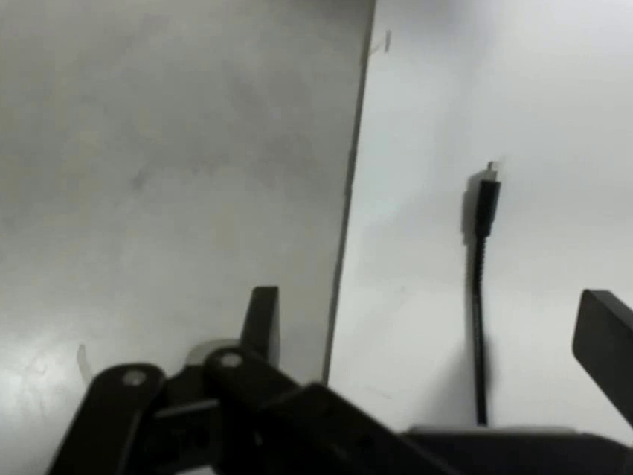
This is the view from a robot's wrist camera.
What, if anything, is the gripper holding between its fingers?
The gripper does not appear to be holding anything between its open fingers.
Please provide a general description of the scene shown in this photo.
The photo shows a grey surface on the left and a white surface on the right, separated by a dark edge. A black cable with a metal-tipped connector lies on the white surface. Parts of a dark gripper are visible along the lower portion of the view.
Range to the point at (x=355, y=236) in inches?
8.0 inches.
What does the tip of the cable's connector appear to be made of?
The tip of the connector appears to be made of metal.
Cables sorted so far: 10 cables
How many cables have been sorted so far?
According to the record, 10 cables have been sorted so far.
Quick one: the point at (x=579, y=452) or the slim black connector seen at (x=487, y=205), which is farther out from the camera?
The slim black connector seen at (x=487, y=205).
